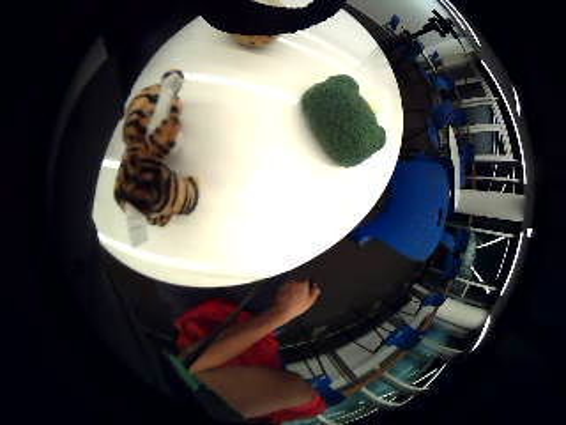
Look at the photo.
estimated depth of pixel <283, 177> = 194 millimetres
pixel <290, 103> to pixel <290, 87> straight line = 34 millimetres
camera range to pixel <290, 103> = 181 millimetres
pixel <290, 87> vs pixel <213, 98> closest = pixel <213, 98>
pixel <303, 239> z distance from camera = 216 millimetres
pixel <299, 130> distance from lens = 193 millimetres
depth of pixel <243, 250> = 186 millimetres
